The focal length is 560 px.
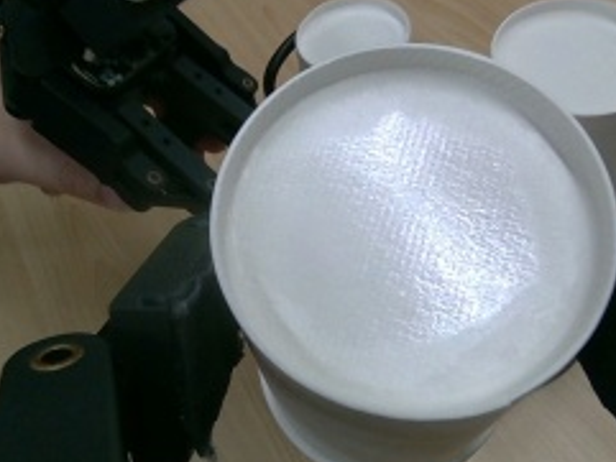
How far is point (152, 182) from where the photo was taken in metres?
0.214

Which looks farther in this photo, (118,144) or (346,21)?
(346,21)

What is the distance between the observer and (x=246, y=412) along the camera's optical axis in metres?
0.329

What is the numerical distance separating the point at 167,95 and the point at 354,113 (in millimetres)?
170

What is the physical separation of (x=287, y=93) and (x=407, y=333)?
4.1 centimetres

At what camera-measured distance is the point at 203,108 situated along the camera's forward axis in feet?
0.768

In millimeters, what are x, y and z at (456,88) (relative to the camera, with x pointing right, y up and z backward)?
(24, 23, -86)

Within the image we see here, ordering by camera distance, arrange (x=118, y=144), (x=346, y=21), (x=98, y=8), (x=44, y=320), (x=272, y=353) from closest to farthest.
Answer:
(x=272, y=353) < (x=98, y=8) < (x=118, y=144) < (x=346, y=21) < (x=44, y=320)

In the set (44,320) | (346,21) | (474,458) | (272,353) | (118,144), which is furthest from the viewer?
(44,320)

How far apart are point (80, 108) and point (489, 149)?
0.168m

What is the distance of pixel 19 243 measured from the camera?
1.398 ft

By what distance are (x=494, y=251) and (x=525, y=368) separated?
0.055 feet

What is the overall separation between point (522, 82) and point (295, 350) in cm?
5.2

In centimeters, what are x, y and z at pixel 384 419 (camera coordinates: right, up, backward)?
(1.0, -2.3, -6.9)

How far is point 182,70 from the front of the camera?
0.754 feet

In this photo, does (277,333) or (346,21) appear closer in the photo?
(277,333)

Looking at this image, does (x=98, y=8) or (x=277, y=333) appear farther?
(x=98, y=8)

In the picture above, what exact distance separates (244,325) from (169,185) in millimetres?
153

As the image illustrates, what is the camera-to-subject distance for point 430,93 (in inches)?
3.40

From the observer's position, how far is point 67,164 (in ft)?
0.799

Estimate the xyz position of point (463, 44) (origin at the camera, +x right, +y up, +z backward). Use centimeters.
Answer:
(12.9, 15.4, -44.5)

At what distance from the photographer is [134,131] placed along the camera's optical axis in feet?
0.693

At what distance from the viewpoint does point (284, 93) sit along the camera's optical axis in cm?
8.6
